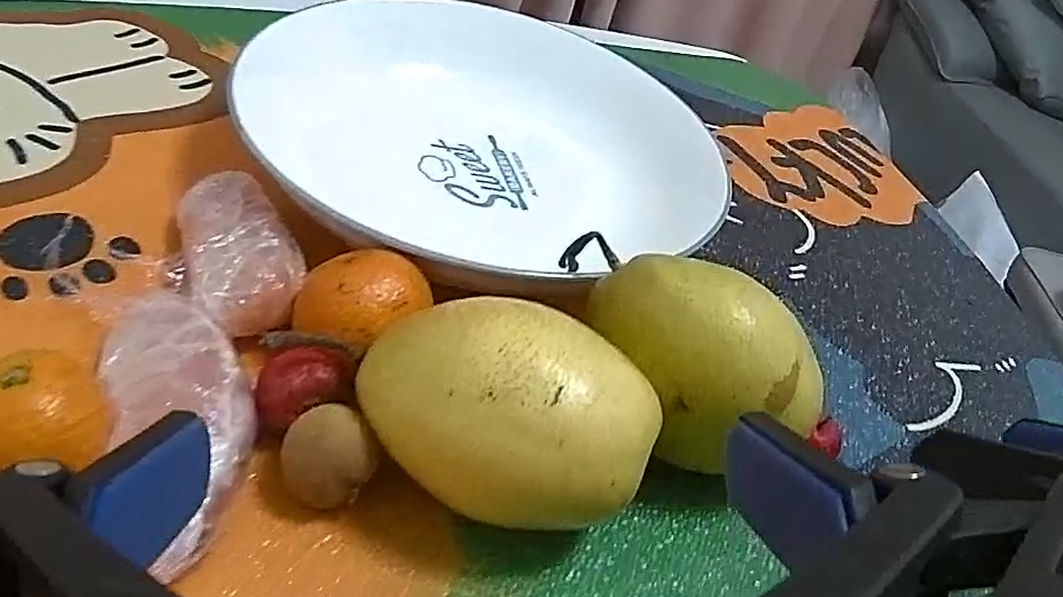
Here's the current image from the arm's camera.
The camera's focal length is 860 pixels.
### Is the tiny brown round fruit at pixel column 329, row 449 too wide for a 0.012 meters grip?
Yes

### Give the horizontal direction the tiny brown round fruit at pixel column 329, row 449 has to move in to be centred in the image.
right

### Assuming the tiny brown round fruit at pixel column 329, row 449 stays put, should the white plate at pixel column 469, row 140 be carried down or up in the picture to reach it?
down

### Is the tiny brown round fruit at pixel column 329, row 449 farther from the camera than the white plate at pixel column 469, row 140? Answer farther if so, closer if not.
closer

